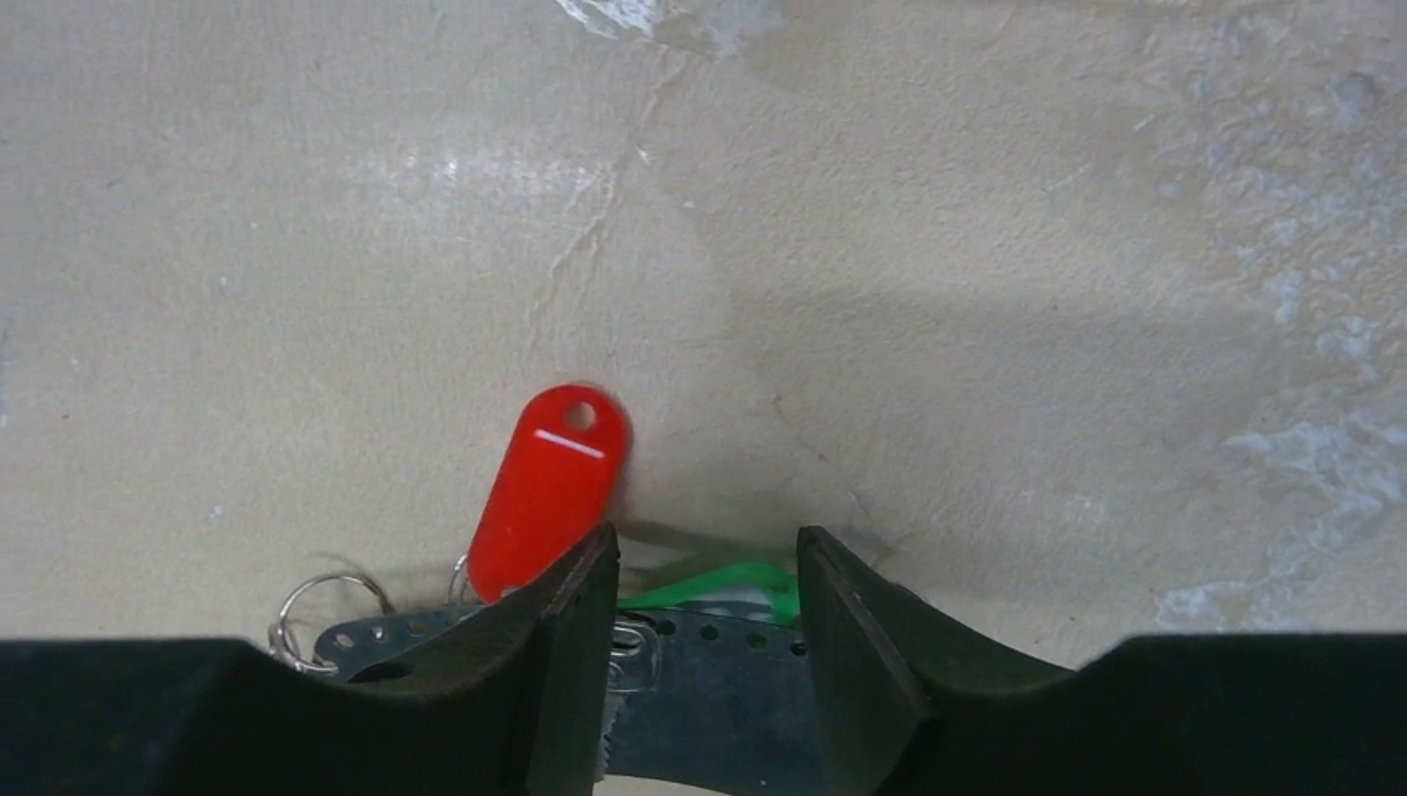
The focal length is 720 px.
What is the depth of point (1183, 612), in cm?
14.7
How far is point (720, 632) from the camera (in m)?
0.15
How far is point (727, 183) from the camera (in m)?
0.13
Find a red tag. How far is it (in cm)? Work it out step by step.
Location: (564, 456)
Edges: (497, 479), (601, 518)
Size in pixels = √((601 - 497)² + (518 - 479)²) = 111 px
Actual size ≈ 2.3 cm
Depth = focal length × actual size / size in pixels = 720 × 2.3 / 111 = 14.9 cm
